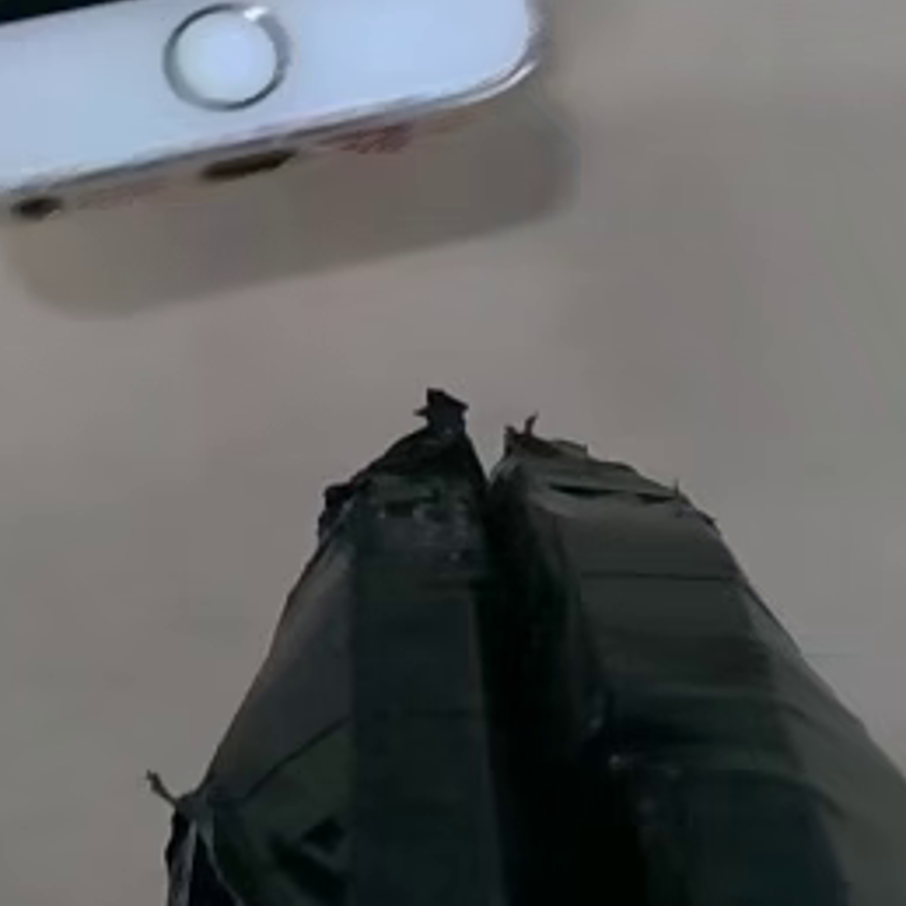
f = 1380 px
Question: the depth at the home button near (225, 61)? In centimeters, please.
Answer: about 12.3 cm

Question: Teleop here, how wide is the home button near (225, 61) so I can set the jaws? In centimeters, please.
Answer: about 1.1 cm

